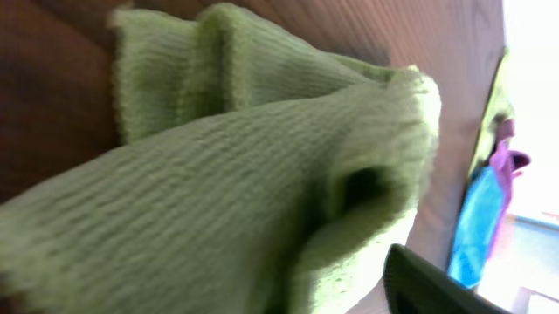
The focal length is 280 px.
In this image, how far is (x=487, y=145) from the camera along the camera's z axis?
1.615 feet

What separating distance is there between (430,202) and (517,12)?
358mm

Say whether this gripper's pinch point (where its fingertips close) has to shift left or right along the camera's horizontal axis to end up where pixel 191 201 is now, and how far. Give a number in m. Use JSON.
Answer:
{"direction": "left", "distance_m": 0.020}

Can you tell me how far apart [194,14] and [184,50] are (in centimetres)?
1.2

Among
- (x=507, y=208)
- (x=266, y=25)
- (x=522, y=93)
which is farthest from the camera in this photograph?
(x=522, y=93)

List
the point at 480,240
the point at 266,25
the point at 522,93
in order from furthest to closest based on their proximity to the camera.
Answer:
the point at 522,93
the point at 480,240
the point at 266,25

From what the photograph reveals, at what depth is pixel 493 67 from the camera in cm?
46.0

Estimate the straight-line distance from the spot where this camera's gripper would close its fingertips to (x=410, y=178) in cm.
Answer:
5.3

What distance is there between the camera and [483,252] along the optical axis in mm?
514

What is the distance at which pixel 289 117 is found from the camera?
8.5cm

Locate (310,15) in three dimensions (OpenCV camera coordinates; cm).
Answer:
(1.3, -6.2, 12.3)

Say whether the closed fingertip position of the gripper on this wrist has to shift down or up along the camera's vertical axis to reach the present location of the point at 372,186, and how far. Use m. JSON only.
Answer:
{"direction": "up", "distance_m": 0.024}

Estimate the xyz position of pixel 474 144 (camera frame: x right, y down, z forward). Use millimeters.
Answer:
(313, -21, 456)

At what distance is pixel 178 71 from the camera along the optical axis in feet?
0.278

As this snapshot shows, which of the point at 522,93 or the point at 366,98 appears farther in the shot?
the point at 522,93

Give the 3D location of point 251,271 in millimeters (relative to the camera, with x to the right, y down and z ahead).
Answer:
(-8, 32, 80)

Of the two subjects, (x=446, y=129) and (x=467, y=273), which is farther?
(x=467, y=273)

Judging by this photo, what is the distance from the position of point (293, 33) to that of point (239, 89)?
4.4cm

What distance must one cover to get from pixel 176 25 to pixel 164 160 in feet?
0.138

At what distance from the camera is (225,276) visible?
0.237 feet

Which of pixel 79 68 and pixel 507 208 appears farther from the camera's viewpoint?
pixel 507 208

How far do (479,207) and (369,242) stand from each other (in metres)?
0.507

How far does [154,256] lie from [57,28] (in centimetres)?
5.6

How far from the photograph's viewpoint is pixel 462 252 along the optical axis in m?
0.489

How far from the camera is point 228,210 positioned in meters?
0.071

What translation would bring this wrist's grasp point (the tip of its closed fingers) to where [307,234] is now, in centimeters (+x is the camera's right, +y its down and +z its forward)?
(1.0, -0.8, 0.1)

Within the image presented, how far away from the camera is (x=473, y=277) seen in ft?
1.702
